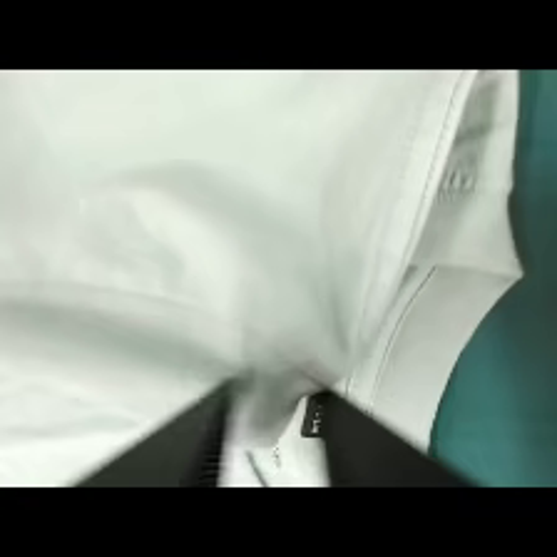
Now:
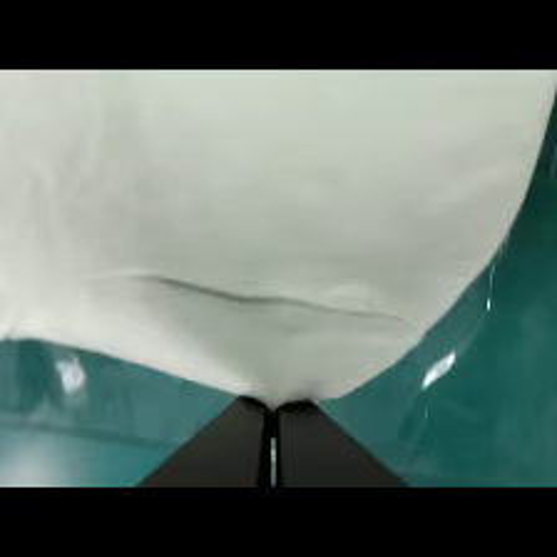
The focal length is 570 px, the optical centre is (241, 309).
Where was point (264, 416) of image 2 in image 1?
on the gripper
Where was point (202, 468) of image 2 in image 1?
on the gripper
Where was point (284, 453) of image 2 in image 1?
on the gripper
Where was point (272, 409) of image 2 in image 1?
on the gripper
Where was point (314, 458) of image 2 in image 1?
on the gripper
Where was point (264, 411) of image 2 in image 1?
on the gripper
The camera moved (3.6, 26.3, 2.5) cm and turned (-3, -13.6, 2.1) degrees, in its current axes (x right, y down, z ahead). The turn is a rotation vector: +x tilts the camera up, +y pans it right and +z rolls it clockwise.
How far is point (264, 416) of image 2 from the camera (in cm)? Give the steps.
In image 1: it moves with the camera, so can't triangulate
Depth ≈ 14.0 cm
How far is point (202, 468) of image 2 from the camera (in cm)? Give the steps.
In image 1: it moves with the camera, so can't triangulate
Depth ≈ 11.0 cm
